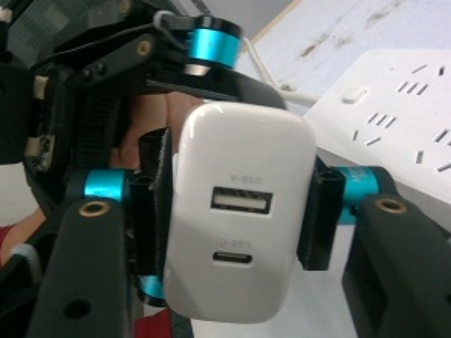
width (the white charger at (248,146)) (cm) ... 3.5
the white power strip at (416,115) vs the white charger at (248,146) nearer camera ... white charger
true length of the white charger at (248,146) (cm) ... 6.1
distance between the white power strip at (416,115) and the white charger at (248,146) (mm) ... 137
